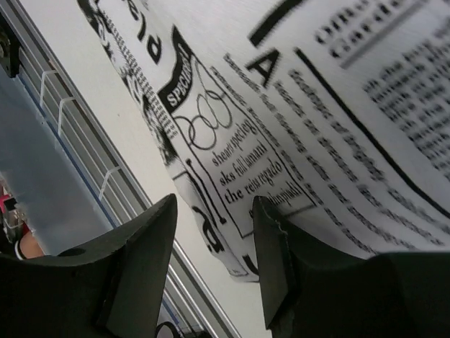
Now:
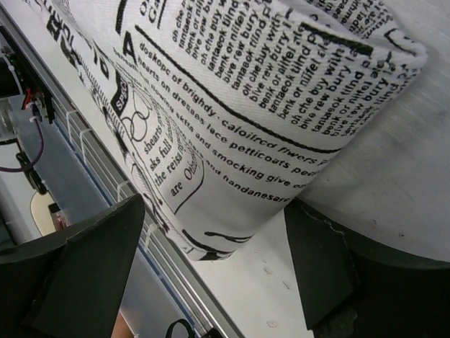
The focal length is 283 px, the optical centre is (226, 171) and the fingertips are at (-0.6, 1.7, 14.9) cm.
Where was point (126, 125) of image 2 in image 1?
[181, 126]
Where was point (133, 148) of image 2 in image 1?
[192, 154]
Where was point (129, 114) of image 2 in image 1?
[189, 115]
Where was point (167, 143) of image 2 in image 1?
[244, 161]
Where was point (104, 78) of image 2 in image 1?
[150, 61]
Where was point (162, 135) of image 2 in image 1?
[236, 152]
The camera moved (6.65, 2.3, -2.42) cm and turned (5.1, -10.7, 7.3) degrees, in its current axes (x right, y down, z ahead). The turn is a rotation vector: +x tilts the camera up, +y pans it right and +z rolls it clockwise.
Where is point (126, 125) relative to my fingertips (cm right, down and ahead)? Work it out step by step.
Same point in image 1: (181, 126)
Lens distortion: small
With the camera's turn undone = (181, 126) rotated by (-5.1, 10.7, -7.3) degrees = (231, 155)
Parallax in x = 231 − 126 = 105 px
Pixels from centre = 231 − 226 = 5 px
Depth = (focal length × move right − pixels from centre × move ahead) / parallax = (283 × 6.65 − 5 × (-2.42)) / 105 = (1881.95 − (-12.1)) / 105 = 1894.05 / 105 = 18.0 cm
Right of the camera = (x − centre x) × depth / focal length = (126 − 226) × 18.0 / 283 = -6.4 cm
Down from the camera = (y − centre y) × depth / focal length = (125 − 171) × 18.0 / 283 = -2.9 cm
From the fingertips = (right, down, depth) − fingertips = (-6.4, -2.9, 18.0) − (-0.6, 1.7, 14.9) = (-5.8, -4.6, 3.1) cm
Between the fingers? no
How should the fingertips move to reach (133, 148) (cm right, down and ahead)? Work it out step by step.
Same point in image 1: (192, 154)
Lens distortion: small
With the camera's turn undone = (192, 154) rotated by (-5.1, 10.7, -7.3) degrees = (245, 180)
Parallax in x = 245 − 133 = 112 px
Pixels from centre = 245 − 226 = 19 px
Depth = (focal length × move right − pixels from centre × move ahead) / parallax = (283 × 6.65 − 19 × (-2.42)) / 112 = (1881.95 − (-45.98)) / 112 = 1927.93 / 112 = 17.2 cm
Right of the camera = (x − centre x) × depth / focal length = (133 − 226) × 17.2 / 283 = -5.7 cm
Down from the camera = (y − centre y) × depth / focal length = (148 − 171) × 17.2 / 283 = -1.4 cm
From the fingertips = (right, down, depth) − fingertips = (-5.7, -1.4, 17.2) − (-0.6, 1.7, 14.9) = (-5.1, -3.1, 2.3) cm
Between the fingers? no
